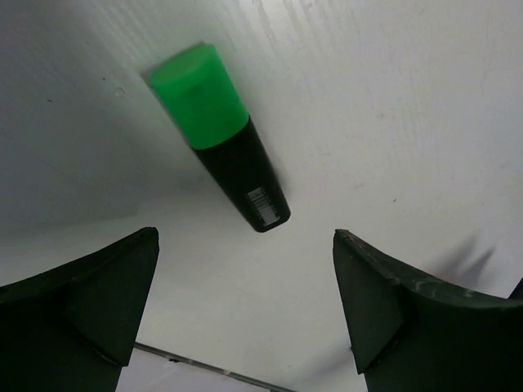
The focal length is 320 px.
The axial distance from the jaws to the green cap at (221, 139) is 0.018 meters.
